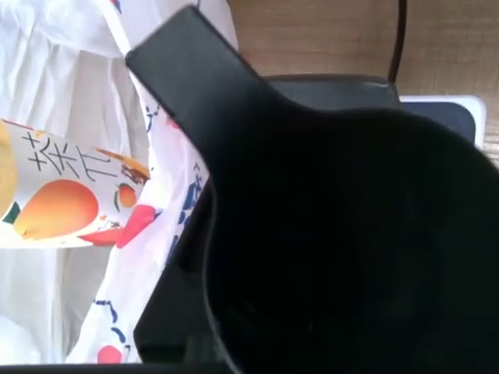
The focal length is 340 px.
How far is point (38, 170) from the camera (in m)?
0.172
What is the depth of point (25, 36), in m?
0.252
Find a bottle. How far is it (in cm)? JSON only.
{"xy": [31, 191], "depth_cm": 16.8}
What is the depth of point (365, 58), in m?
0.210
